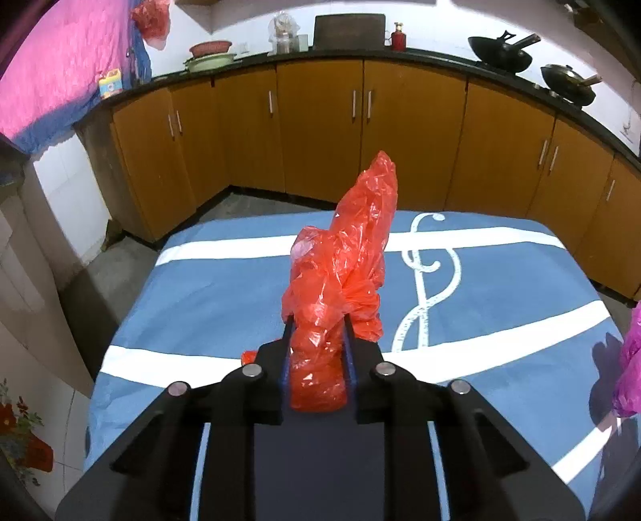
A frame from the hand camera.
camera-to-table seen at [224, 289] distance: 20.1 centimetres.
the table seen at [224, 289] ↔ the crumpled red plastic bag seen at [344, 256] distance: 12.2 centimetres.
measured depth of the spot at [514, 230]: 24.8 centimetres.
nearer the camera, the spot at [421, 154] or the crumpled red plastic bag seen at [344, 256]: The crumpled red plastic bag seen at [344, 256].
